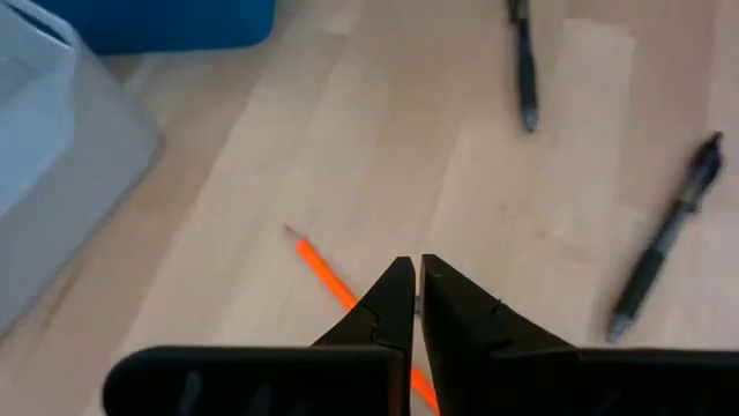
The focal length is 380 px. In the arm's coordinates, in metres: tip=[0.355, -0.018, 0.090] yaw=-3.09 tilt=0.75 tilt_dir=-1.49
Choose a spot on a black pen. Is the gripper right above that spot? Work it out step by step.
Black pen: at (707, 160)
Where the gripper would land: (397, 318)
Error right in the picture ≈ 0.179 m
Error up in the picture ≈ 0.084 m
Picture right, in the arm's axes = (cos(yaw), sin(yaw)) = (cos(-3.09), sin(-3.09)) = (-0.999, -0.052)
Picture up, in the arm's axes = (-sin(yaw), cos(yaw)) = (0.052, -0.999)
Move = error right × picture right + error up × picture up = 0.179 × (-0.999, -0.052) + 0.084 × (0.052, -0.999) = (-0.174, -0.093) m
New position = tip + move = (0.355, -0.018) + (-0.174, -0.093) = (0.181, -0.111) m
Distance to move = √((-0.174)² + (-0.093)²) = 0.197 m
Lined up (within 0.02 m)? 0.197 ≥ 0.02, so no
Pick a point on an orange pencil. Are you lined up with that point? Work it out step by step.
Orange pencil: at (308, 254)
Where the gripper would land: (397, 318)
Error right in the picture ≈ -0.048 m
Error up in the picture ≈ 0.036 m
Picture right, in the arm's axes = (cos(yaw), sin(yaw)) = (cos(-3.09), sin(-3.09)) = (-0.999, -0.052)
Picture up, in the arm's axes = (-sin(yaw), cos(yaw)) = (0.052, -0.999)
Move = error right × picture right + error up × picture up = -0.048 × (-0.999, -0.052) + 0.036 × (0.052, -0.999) = (0.050, -0.033) m
New position = tip + move = (0.355, -0.018) + (0.050, -0.033) = (0.405, -0.051) m
Distance to move = √(0.050² + (-0.033)²) = 0.060 m
Lined up (within 0.02 m)? 0.060 ≥ 0.02, so no
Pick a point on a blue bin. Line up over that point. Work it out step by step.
Blue bin: at (124, 27)
Where the gripper would land: (397, 318)
Error right in the picture ≈ -0.180 m
Error up in the picture ≈ 0.188 m
Picture right, in the arm's axes = (cos(yaw), sin(yaw)) = (cos(-3.09), sin(-3.09)) = (-0.999, -0.052)
Picture up, in the arm's axes = (-sin(yaw), cos(yaw)) = (0.052, -0.999)
Move = error right × picture right + error up × picture up = -0.180 × (-0.999, -0.052) + 0.188 × (0.052, -0.999) = (0.190, -0.178) m
New position = tip + move = (0.355, -0.018) + (0.190, -0.178) = (0.545, -0.196) m
Distance to move = √(0.190² + (-0.178)²) = 0.260 m
Lined up already (within 0.02 m)? 0.260 ≥ 0.02, so no
